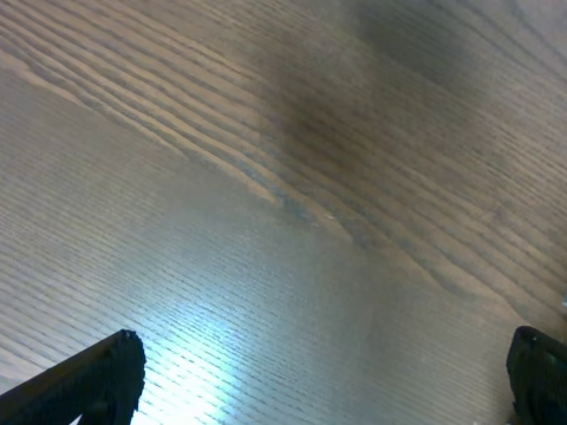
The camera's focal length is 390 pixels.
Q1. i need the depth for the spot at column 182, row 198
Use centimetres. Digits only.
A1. 28.6

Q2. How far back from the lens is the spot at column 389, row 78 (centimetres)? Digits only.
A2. 29.2

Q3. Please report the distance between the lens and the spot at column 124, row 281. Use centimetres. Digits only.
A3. 28.3

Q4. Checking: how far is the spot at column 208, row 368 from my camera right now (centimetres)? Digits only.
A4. 28.1

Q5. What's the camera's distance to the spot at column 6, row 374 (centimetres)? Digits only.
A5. 27.9

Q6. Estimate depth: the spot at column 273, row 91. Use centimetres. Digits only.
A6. 29.1

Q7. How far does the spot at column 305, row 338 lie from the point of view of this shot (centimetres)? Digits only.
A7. 28.3

